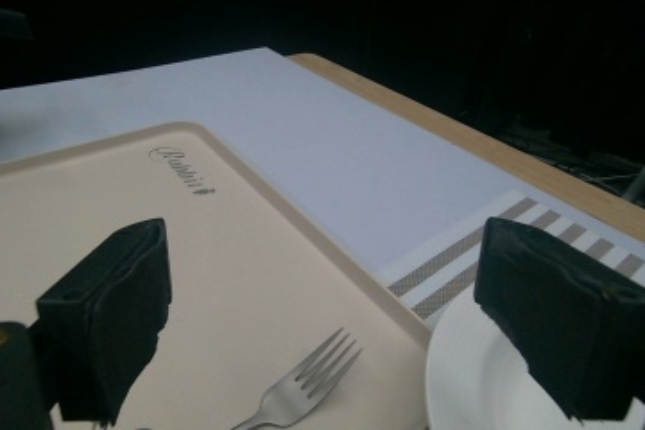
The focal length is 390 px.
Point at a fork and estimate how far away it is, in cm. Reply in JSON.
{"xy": [292, 398], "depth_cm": 21.5}
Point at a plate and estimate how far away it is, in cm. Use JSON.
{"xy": [484, 396], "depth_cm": 20.1}
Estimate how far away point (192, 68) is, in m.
0.623
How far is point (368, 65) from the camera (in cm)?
148.5
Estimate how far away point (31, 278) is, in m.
0.273
